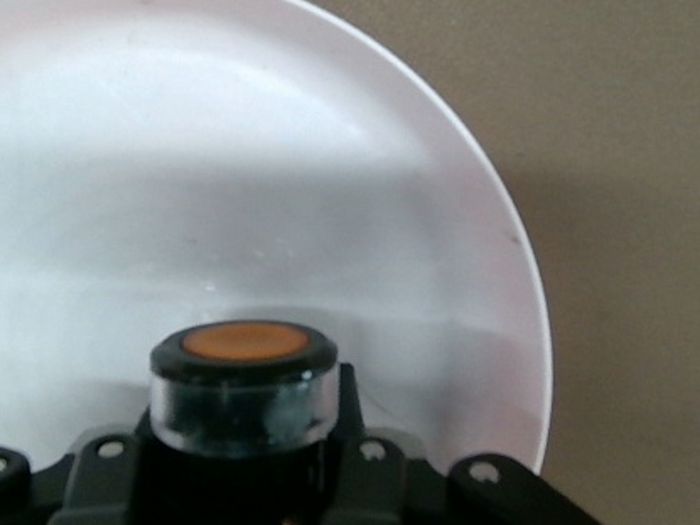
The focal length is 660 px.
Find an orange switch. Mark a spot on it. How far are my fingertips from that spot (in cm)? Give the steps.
Where the fingertips would meet: at (264, 404), depth: about 16.4 cm
Orange switch: at (243, 382), depth: about 10.9 cm
Ahead = object depth - fingertip depth = 10.9 - 16.4 = -5.5 cm
Right of the fingertips: about 0.0 cm
Down from the fingertips: about -2.4 cm
Straight-line distance = sqrt(ahead^2 + right^2 + down^2) = sqrt((-5.5)^2 + 0.0^2 + (-2.4)^2) = 6.0 cm
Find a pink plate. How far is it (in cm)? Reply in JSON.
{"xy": [100, 181], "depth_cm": 15.7}
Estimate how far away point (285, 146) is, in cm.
15.3
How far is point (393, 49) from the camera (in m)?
0.16
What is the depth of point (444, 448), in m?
0.16
